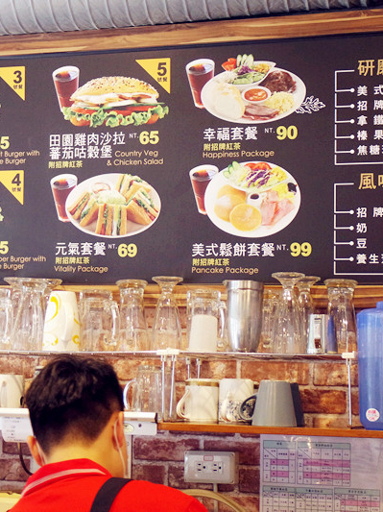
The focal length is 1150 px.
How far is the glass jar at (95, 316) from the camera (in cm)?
265.2
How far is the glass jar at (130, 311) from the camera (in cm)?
266.3
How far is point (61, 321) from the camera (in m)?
2.664
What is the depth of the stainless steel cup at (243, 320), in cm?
256.2
